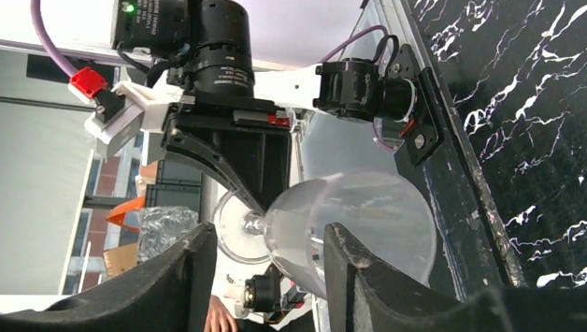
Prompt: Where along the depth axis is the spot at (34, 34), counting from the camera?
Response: 80.1 cm.

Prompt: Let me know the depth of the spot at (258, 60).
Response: Looks like 91.5 cm.

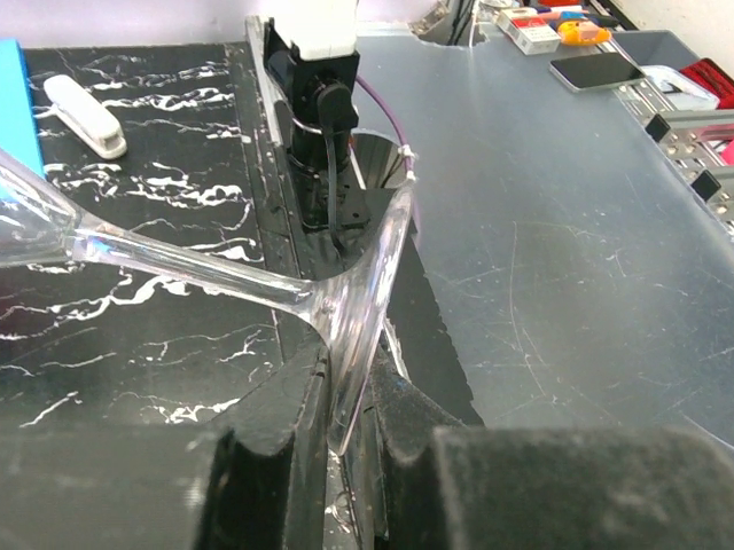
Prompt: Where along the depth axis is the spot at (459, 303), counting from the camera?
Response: 47.0 cm.

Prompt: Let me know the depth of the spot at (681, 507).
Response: Looks like 3.1 cm.

